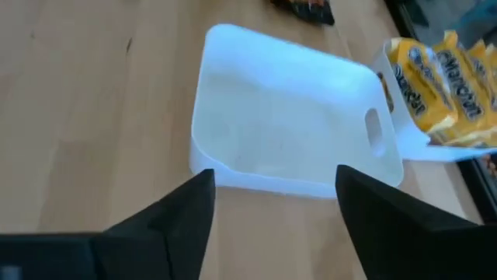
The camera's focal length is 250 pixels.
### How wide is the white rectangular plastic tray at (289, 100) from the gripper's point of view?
approximately 20.9 cm

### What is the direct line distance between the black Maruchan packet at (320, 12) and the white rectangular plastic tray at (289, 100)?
approximately 18.6 cm

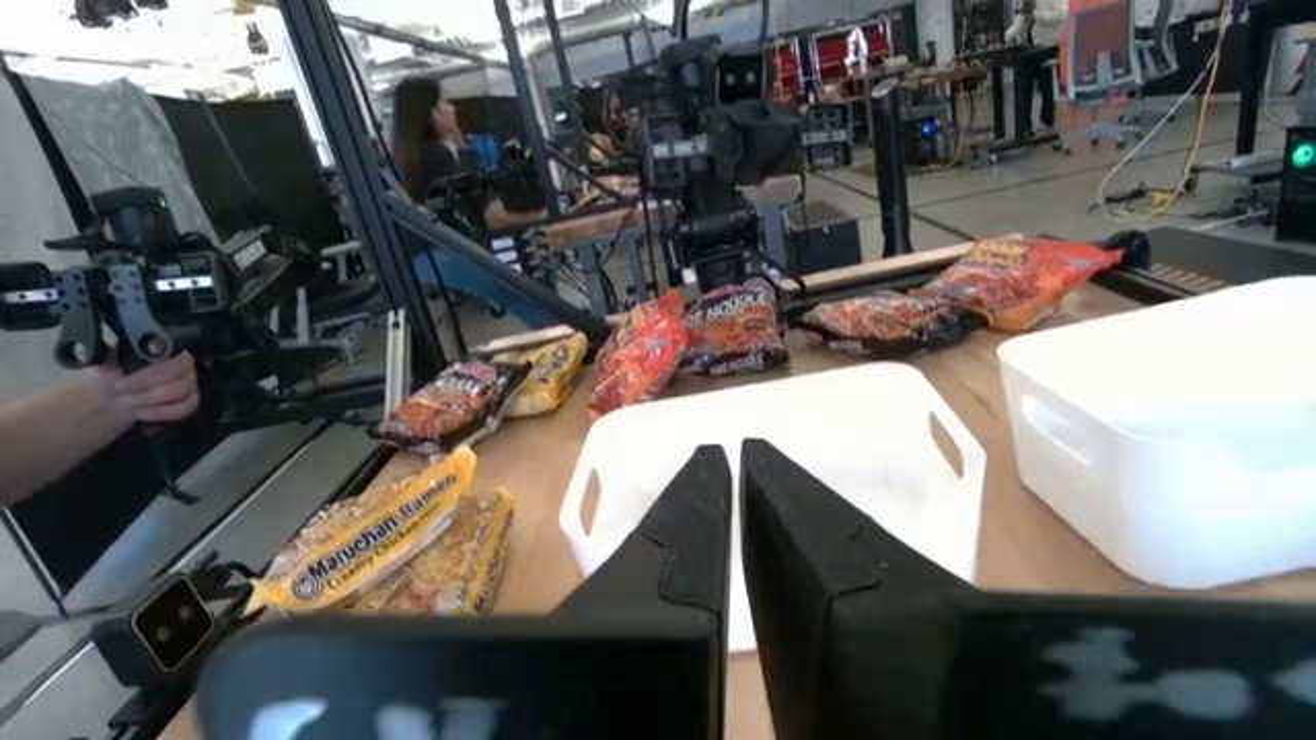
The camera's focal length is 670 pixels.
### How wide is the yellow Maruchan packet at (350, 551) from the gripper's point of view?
approximately 4.7 cm

